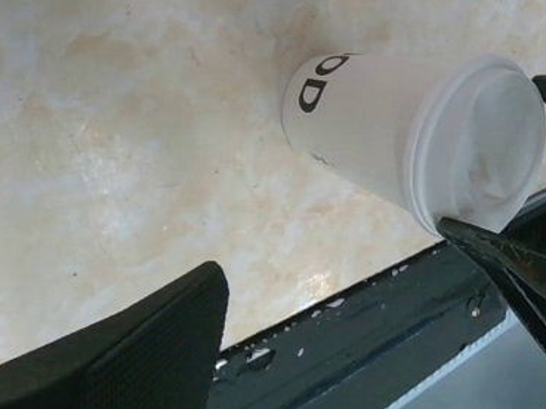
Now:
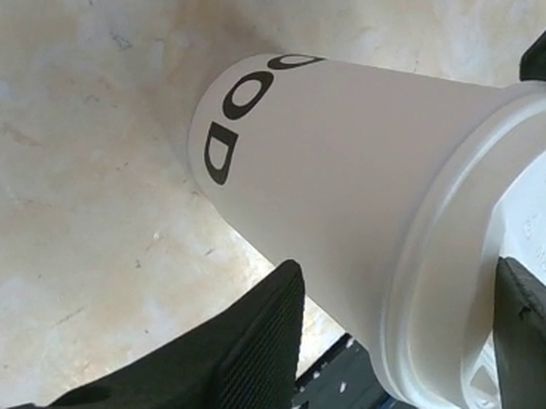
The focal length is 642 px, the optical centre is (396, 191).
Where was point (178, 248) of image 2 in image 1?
[241, 171]
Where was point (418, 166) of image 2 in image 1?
[431, 89]
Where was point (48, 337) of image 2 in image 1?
[155, 192]
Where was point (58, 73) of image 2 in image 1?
[224, 30]
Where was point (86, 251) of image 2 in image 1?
[195, 144]
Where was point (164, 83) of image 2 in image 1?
[269, 62]
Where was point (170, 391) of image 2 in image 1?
on the gripper
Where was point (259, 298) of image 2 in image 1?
on the gripper
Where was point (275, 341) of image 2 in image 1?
on the gripper
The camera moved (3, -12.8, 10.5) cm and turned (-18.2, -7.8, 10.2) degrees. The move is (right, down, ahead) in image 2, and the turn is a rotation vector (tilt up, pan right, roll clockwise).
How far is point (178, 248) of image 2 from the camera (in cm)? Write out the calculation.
Match in image 1: (241, 171)
Lens distortion: small
Without the rotation = (241, 171) rotated by (18.2, 7.8, -10.2) degrees = (306, -17)
Shift in y = -17 − 248 = -265 px
Pixels from centre = -17 − 191 = -208 px
Depth = (focal length × move down − pixels from centre × move ahead) / shift = (642 × (-12.8) − (-208) × 10.5) / (-265) = (-8217.6 − (-2184)) / (-265) = -6033.6 / (-265) = 22.8 cm
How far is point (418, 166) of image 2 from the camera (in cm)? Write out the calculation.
Match in image 1: (431, 89)
Lens distortion: small
Without the rotation = (431, 89) rotated by (18.2, 7.8, -10.2) degrees = (488, -156)
Shift in y = -156 − 166 = -322 px
Pixels from centre = -156 − 191 = -347 px
Depth = (focal length × move down − pixels from centre × move ahead) / shift = (642 × (-12.8) − (-347) × 10.5) / (-322) = (-8217.6 − (-3643.5)) / (-322) = -4574.1 / (-322) = 14.2 cm
